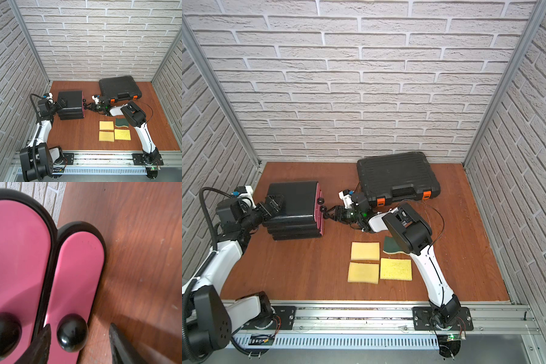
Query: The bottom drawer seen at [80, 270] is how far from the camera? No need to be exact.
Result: 0.10 m
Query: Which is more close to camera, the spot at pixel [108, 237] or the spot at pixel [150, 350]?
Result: the spot at pixel [150, 350]
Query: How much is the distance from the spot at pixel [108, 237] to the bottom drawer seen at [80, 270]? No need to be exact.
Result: 0.06 m
